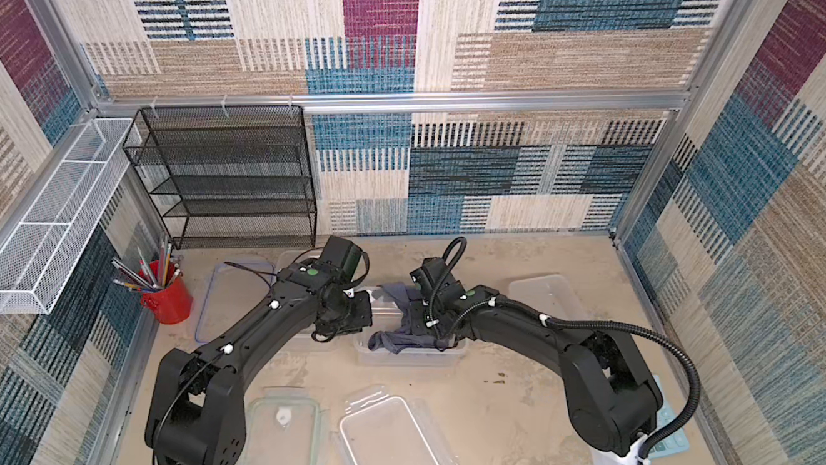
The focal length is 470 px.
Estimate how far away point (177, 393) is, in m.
0.501
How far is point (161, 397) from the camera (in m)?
0.507
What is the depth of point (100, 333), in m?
0.978
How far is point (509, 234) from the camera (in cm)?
126.2
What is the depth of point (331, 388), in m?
0.954
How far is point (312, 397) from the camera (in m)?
0.955
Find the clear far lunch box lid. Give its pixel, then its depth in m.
(397, 459), 0.876 m
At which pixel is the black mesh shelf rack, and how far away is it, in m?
(242, 177), 1.122 m
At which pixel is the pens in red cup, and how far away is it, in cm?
(156, 282), 104.2 cm
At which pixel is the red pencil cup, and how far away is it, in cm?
(171, 304), 102.6 cm
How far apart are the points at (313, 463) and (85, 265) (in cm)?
58.7
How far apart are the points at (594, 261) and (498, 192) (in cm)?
29.7
